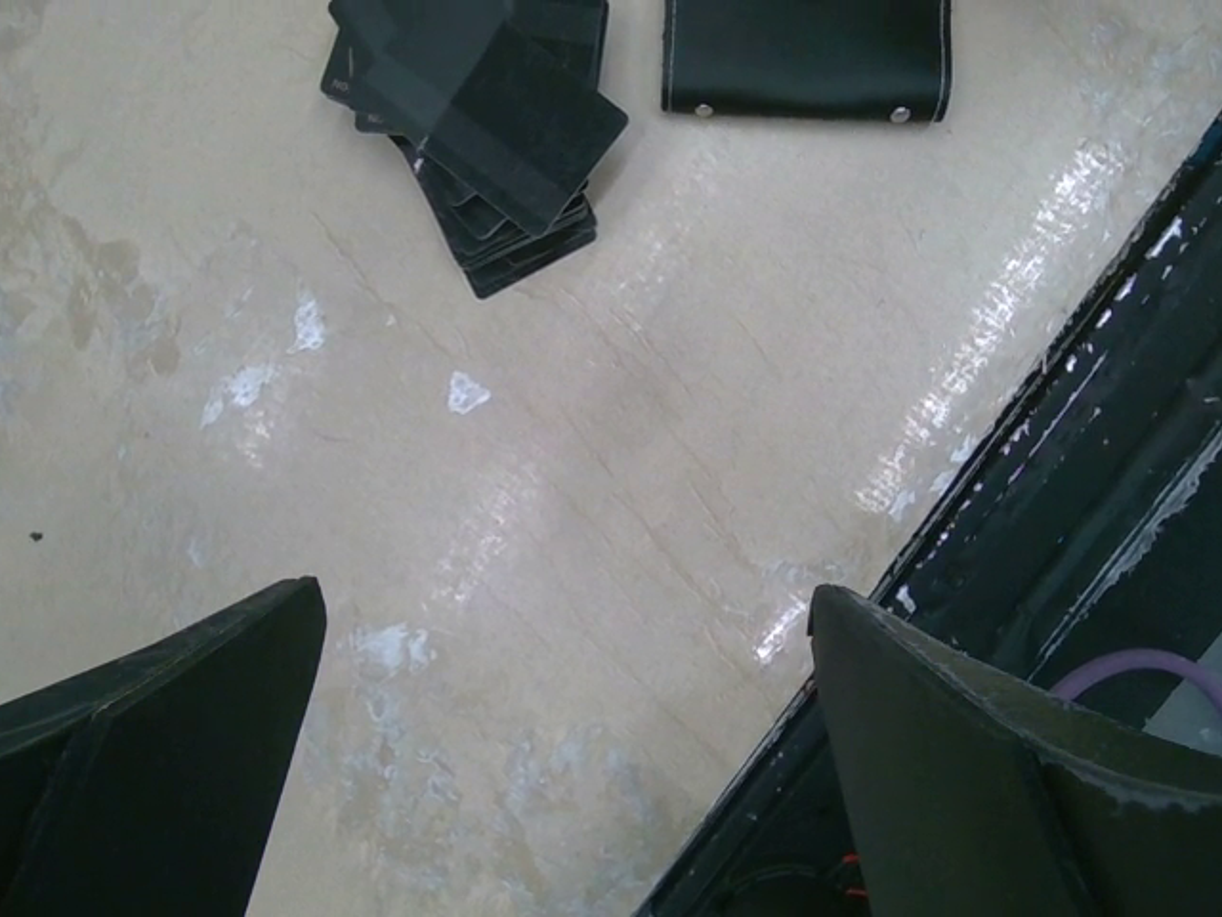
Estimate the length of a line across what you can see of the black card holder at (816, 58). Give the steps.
True size ≈ 10.5 cm
Opposite edges: (663, 61), (949, 61)
Size in pixels = 949 - 663 = 286 px
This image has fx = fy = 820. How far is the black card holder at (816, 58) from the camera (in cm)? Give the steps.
Depth = focal length · true size / size in pixels = 820 · 10.5 / 286 = 30.1 cm
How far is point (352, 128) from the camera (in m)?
0.323
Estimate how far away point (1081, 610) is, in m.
0.316
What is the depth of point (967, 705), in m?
0.089
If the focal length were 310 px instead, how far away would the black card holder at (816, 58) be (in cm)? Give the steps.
Depth = focal length · true size / size in pixels = 310 · 10.5 / 286 = 11.4 cm
